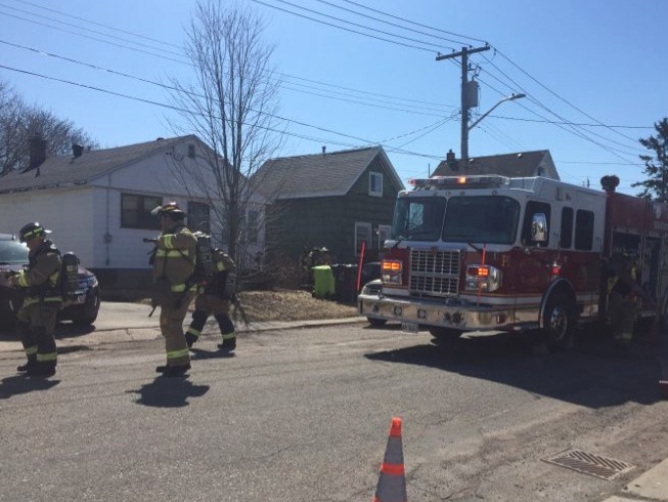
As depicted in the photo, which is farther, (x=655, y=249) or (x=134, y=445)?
(x=655, y=249)

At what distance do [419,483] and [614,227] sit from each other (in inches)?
331

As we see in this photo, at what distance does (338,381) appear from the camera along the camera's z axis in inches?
293

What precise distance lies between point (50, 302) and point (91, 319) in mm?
4330

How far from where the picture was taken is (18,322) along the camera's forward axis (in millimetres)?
7355

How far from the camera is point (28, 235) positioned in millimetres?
7219

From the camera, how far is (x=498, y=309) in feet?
28.7

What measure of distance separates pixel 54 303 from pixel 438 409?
4348mm

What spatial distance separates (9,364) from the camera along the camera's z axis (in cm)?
816

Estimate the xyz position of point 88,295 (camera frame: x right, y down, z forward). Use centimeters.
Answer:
(-422, 77, 1116)

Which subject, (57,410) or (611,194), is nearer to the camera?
(57,410)

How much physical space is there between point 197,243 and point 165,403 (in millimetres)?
2121

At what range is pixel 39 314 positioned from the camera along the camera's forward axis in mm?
7176

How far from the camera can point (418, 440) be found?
213 inches

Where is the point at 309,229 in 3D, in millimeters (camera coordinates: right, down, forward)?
(-1113, -951, 29437)

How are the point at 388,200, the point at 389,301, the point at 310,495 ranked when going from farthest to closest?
1. the point at 388,200
2. the point at 389,301
3. the point at 310,495

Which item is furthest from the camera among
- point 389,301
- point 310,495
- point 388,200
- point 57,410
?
point 388,200

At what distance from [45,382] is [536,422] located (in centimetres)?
504

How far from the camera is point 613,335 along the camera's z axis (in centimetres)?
1123

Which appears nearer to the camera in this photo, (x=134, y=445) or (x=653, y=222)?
(x=134, y=445)

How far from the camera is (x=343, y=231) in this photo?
2844 centimetres

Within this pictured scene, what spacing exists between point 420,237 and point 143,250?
13.8 m

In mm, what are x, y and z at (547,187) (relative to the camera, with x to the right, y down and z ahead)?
(3175, -934, 9641)
